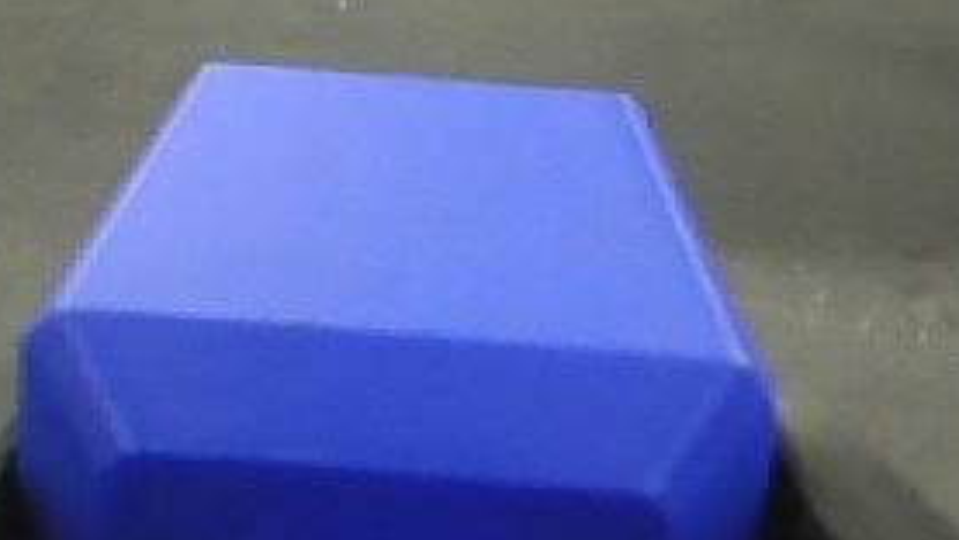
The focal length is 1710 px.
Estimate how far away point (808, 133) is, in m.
0.787
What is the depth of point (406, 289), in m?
0.105
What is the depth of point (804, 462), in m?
0.106
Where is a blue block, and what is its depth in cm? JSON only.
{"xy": [389, 354], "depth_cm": 9.7}
